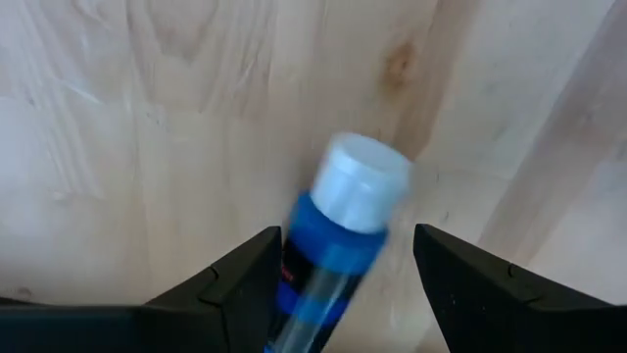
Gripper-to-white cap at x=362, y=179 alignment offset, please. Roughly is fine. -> Right 0 centimeters; up 2 centimeters
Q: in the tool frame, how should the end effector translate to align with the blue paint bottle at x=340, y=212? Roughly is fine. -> Left 0 centimeters; up 1 centimeter
